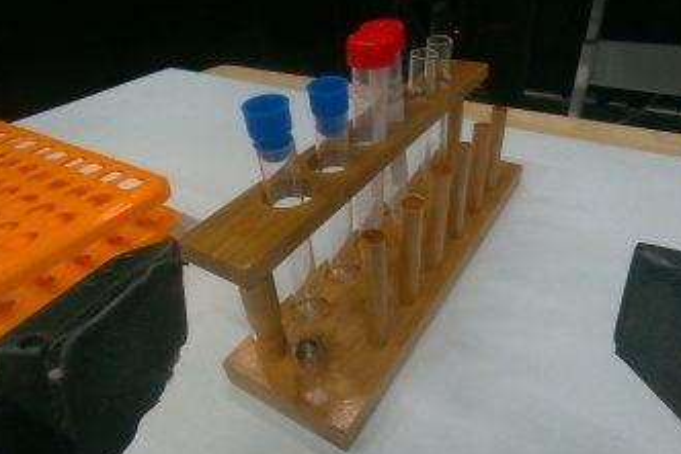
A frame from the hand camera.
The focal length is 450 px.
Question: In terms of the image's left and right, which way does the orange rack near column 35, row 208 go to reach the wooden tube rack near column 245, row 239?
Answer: right

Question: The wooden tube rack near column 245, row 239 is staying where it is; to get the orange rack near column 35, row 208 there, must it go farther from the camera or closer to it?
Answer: closer

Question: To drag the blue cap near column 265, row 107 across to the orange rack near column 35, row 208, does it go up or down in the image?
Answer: down

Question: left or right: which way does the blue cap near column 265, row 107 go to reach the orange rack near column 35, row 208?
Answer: left

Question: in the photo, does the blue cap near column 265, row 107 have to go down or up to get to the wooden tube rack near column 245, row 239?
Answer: down

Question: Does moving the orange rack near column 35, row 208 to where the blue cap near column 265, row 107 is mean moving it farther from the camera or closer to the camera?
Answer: closer

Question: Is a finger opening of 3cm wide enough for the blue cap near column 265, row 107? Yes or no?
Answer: Yes.

